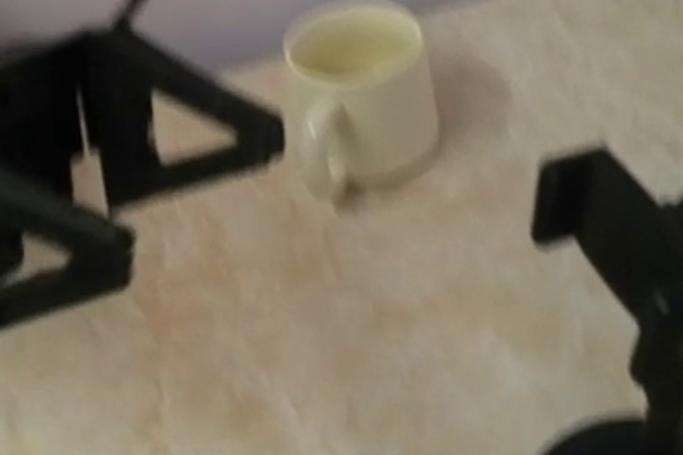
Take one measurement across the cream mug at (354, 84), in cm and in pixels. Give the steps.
Actual size ≈ 12.7 cm
Endpoints: (341, 2), (372, 185)
Size in the image = √((372 − 341)² + (185 − 2)²) = 186 px
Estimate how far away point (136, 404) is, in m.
0.51
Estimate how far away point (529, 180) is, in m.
0.59
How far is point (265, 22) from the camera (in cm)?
80.1
